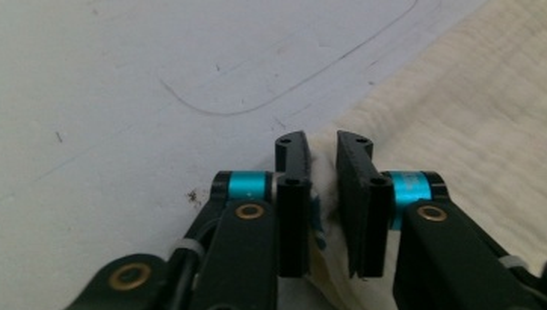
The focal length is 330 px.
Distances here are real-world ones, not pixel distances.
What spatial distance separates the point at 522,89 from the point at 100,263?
0.578 ft

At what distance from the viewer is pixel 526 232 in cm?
10.7

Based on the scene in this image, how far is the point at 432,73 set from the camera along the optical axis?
139 millimetres

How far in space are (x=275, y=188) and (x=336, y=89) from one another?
72mm

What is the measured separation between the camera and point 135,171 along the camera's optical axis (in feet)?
0.389

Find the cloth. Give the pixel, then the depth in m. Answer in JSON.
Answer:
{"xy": [497, 115], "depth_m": 0.130}

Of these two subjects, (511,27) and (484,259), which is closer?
(484,259)

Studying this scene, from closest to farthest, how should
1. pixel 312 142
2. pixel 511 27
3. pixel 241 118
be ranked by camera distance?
1. pixel 312 142
2. pixel 241 118
3. pixel 511 27

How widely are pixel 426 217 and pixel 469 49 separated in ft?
0.392

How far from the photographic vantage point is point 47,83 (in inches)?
5.45

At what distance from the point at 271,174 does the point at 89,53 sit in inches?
4.51

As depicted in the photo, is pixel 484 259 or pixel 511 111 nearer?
pixel 484 259

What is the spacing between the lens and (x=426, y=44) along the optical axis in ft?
0.493

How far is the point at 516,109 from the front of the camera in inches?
5.18

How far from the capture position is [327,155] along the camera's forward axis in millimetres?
102

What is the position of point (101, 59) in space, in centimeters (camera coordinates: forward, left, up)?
(14.5, 7.5, 4.2)

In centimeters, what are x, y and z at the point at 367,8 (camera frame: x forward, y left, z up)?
(16.3, -4.8, 7.5)

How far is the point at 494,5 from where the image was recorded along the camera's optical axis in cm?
16.4
